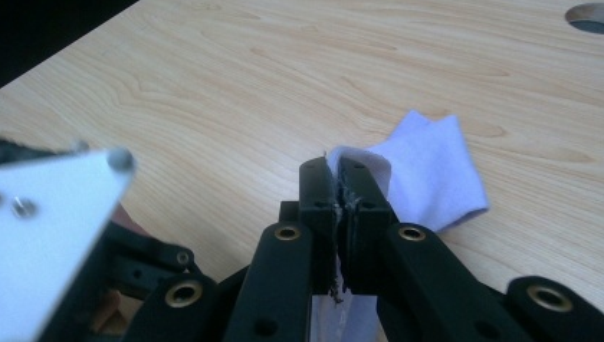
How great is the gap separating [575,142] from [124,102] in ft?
1.29

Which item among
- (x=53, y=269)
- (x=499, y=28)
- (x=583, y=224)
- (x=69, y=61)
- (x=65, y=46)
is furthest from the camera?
(x=65, y=46)

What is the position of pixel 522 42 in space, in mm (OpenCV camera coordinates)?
(196, -114, 276)

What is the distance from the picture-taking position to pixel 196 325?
0.05 m

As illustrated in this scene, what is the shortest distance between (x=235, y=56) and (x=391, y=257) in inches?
12.66

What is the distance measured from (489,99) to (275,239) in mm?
243

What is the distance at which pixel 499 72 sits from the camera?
26.0cm

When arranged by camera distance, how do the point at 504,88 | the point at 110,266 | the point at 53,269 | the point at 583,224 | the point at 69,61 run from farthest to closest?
the point at 69,61, the point at 504,88, the point at 583,224, the point at 110,266, the point at 53,269

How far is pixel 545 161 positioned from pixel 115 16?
1.821 feet

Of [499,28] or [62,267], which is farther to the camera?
[499,28]

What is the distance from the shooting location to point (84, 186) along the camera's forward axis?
0.08m

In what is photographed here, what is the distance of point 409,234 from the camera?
0.07 metres

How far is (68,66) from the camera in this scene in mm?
395

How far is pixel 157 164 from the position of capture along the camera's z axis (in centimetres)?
26.6

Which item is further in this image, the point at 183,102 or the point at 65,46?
the point at 65,46

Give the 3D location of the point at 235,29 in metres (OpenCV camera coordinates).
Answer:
(-0.081, -0.171, 0.375)

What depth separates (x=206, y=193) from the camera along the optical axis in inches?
9.43

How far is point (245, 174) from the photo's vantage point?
244mm

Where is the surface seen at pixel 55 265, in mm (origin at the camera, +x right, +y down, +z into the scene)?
(-58, 22, 73)

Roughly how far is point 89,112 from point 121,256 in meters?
0.27

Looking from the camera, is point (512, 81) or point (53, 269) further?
point (512, 81)

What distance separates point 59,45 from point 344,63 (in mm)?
452

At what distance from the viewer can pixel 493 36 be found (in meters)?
0.29
